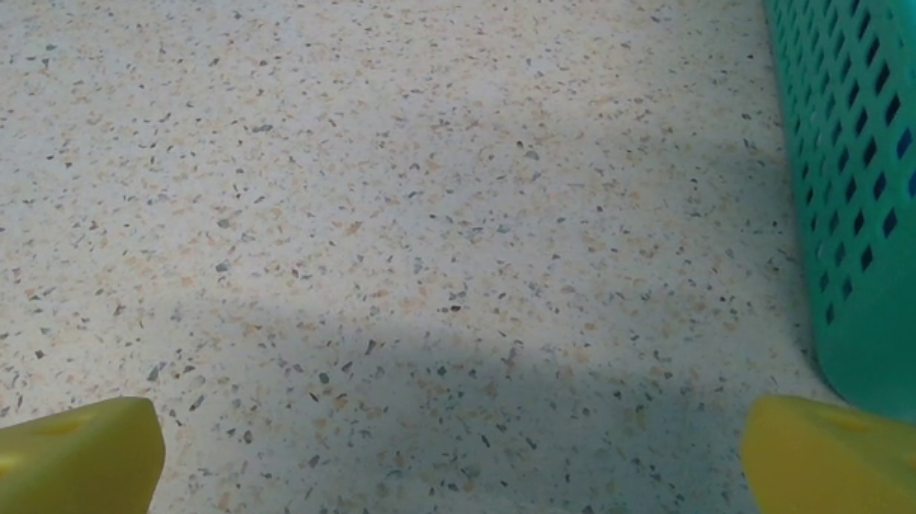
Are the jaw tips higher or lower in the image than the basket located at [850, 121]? Lower
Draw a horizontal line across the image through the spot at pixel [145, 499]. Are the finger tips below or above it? Above
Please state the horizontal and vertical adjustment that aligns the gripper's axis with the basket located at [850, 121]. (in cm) Right: 11.1 cm, up: 2.3 cm
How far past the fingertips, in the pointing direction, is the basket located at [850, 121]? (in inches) 3.5 in
